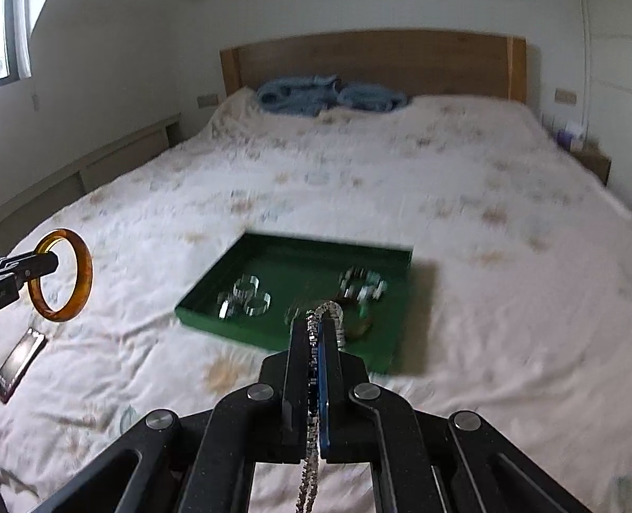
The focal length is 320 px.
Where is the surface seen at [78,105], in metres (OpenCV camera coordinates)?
(-1.251, -0.781, 1.228)

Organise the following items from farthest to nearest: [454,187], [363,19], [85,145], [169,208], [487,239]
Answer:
[363,19] → [85,145] → [169,208] → [454,187] → [487,239]

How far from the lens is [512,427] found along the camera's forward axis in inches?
10.10

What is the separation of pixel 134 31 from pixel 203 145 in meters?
1.091

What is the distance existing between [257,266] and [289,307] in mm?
122

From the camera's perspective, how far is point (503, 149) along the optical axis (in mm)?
976

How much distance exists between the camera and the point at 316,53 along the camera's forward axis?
1622 mm

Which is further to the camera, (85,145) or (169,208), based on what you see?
(85,145)

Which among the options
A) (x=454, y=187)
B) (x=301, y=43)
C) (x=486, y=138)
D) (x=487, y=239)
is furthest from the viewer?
(x=301, y=43)

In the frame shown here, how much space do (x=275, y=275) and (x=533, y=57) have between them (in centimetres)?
199.0

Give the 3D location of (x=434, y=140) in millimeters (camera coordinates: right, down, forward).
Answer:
(450, -437, 1116)

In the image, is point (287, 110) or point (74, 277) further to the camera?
point (287, 110)

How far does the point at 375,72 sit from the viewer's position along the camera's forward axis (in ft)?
5.251

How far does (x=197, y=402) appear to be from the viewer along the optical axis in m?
0.331

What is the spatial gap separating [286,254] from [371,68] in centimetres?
151.9

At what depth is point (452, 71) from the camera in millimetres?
1478

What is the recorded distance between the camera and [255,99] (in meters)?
1.607

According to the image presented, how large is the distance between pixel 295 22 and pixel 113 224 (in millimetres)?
1604

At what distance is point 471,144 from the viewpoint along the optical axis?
1.032 meters

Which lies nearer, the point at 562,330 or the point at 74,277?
the point at 562,330

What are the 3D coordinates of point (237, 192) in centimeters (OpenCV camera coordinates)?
(-21.1, -17.0, 83.9)

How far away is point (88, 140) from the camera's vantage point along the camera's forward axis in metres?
1.354

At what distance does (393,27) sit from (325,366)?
1.961 metres
